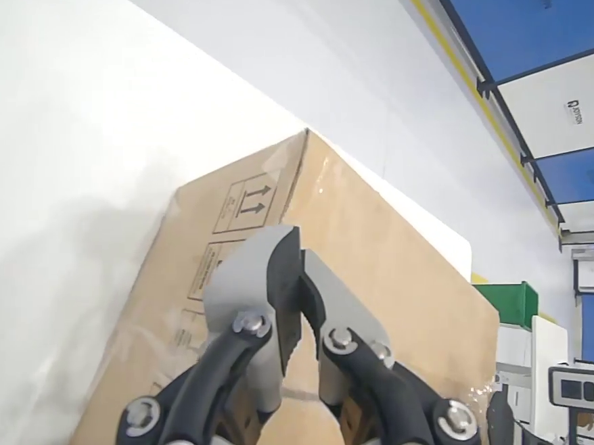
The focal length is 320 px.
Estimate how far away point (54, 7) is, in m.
0.22
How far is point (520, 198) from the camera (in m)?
3.36
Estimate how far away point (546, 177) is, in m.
3.73
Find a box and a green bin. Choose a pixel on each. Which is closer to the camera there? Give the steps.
Box: at (219, 214), depth: about 19.2 cm
Green bin: at (517, 303), depth: about 168.6 cm
Compare the depths: 19.2 < 168.6
Closer to the camera: box
